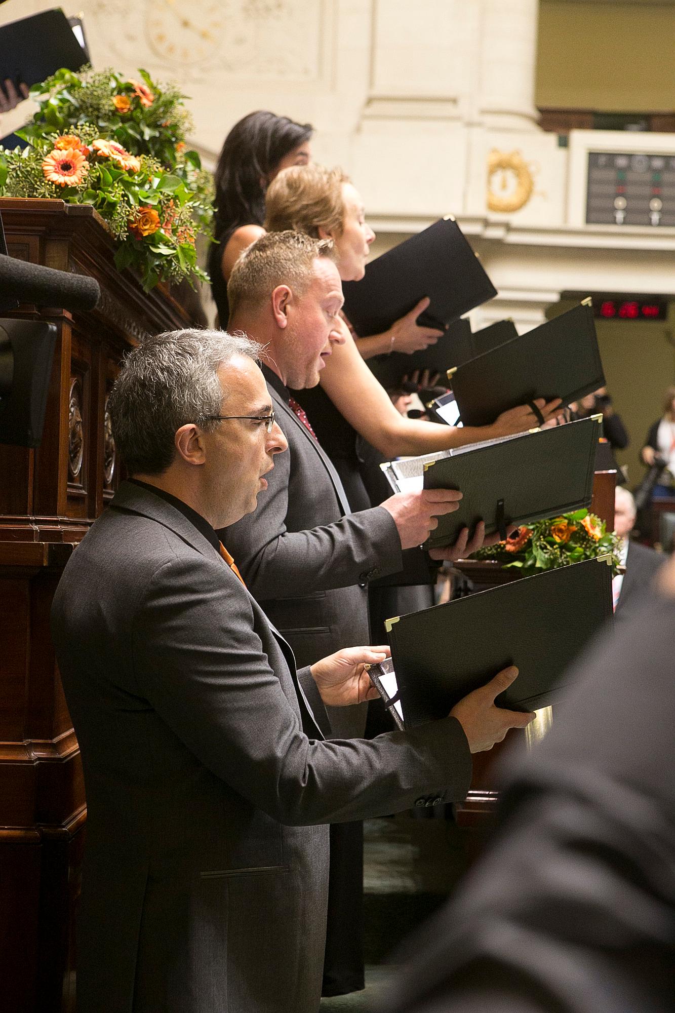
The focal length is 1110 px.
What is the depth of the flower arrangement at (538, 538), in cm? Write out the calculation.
Edge pixels: (474, 556), (620, 540)
Physical span ≈ 38.2 cm
Span in pixels = √((620 - 474)² + (556 - 540)²) = 147 px
Depth = focal length · physical span / span in pixels = 1110 · 38.2 / 147 = 288.4 cm
